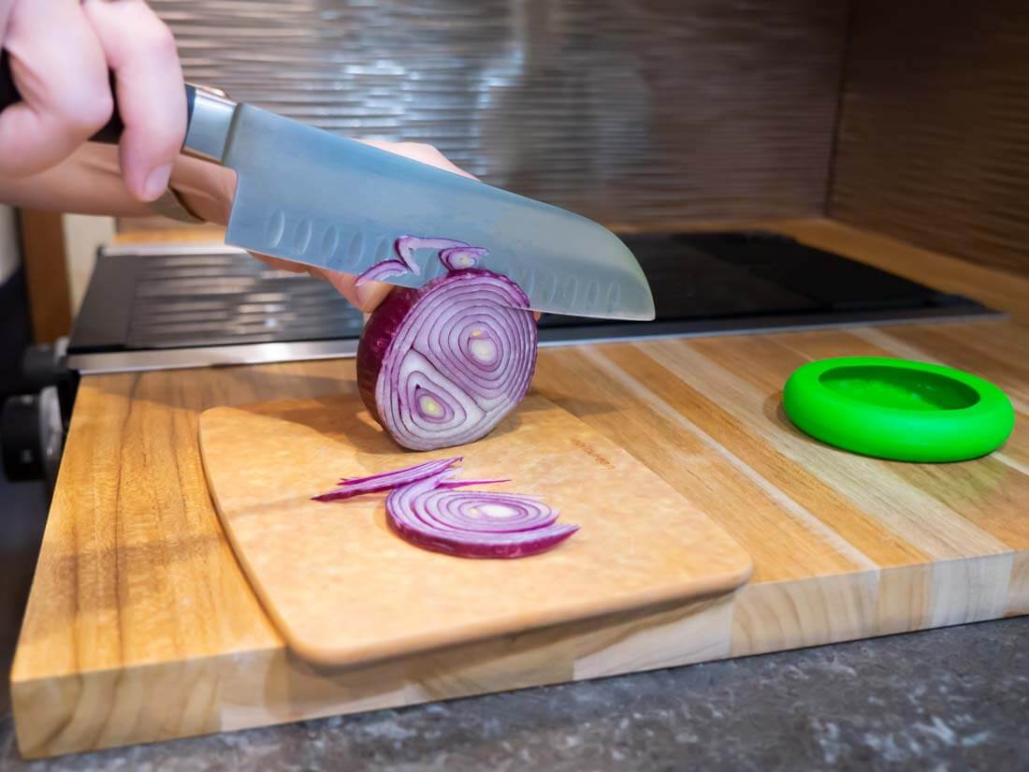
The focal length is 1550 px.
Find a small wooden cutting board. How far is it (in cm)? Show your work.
Pixel: (426, 589)
Opposite edges: (220, 515), (747, 556)
Apparent span = sqrt((747 - 220)^2 + (556 - 515)^2) = 529 px
Physical span: about 20.9 cm
Distance from the camera = focal length * physical span / apparent span = 1550 * 20.9 / 529 = 61.2 cm
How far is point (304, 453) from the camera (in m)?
0.692
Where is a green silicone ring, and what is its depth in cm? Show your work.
Pixel: (897, 408)
Opposite edges: (782, 393), (1012, 424)
Apparent span = sqrt((1012 - 782)^2 + (424 - 393)^2) = 232 px
Physical span: about 10.8 cm
Distance from the camera = focal length * physical span / apparent span = 1550 * 10.8 / 232 = 72.2 cm
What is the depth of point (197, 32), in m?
1.059
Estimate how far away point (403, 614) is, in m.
0.564
